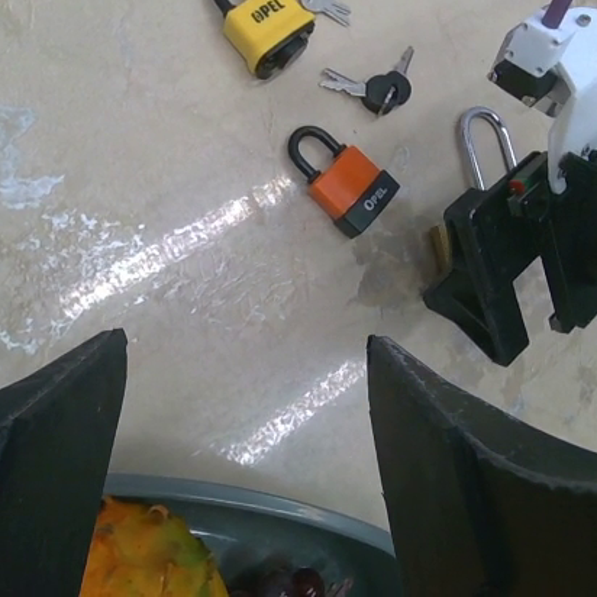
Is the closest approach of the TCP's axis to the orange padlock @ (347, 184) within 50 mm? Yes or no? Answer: no
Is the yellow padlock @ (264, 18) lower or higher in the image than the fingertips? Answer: higher
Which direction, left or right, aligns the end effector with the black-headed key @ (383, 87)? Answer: right
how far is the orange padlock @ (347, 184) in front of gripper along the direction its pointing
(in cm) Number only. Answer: 17.8
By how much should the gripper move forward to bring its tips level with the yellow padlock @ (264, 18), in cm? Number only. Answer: 24.6
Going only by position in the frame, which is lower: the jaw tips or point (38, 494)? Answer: point (38, 494)
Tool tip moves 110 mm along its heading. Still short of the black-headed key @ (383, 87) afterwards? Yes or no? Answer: yes
